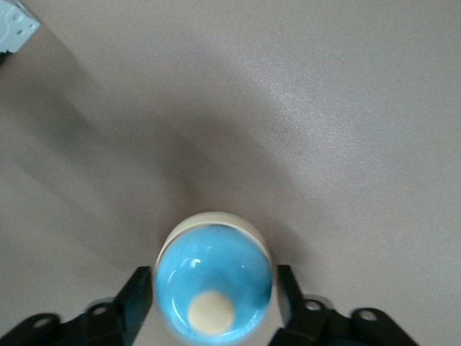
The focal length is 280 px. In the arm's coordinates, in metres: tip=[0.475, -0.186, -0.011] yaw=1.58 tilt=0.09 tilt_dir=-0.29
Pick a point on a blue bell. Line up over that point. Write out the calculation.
Blue bell: pixel (215, 282)
Going straight down, the gripper lands at: (213, 275)
Offset right in the picture ≈ 0.004 m
Offset up in the picture ≈ 0.022 m, ignoring height (the point only appears below the landing spot because of the viewpoint)
Picture right, in the arm's axes = (cos(yaw), sin(yaw)) = (cos(1.58), sin(1.58)) = (-0.009, 1.000)
Picture up, in the arm's axes = (-sin(yaw), cos(yaw)) = (-1.000, -0.009)
Move = offset right * picture right + offset up * picture up = 0.004 * (-0.009, 1.000) + 0.022 * (-1.000, -0.009) = (-0.022, 0.004) m
Target = tip + move = (0.475, -0.186) + (-0.022, 0.004) = (0.453, -0.182) m
Length of the move = sqrt((-0.022)^2 + 0.004^2) = 0.022 m
Lined up before the move (within 0.02 m)? 0.022 >= 0.02, so no
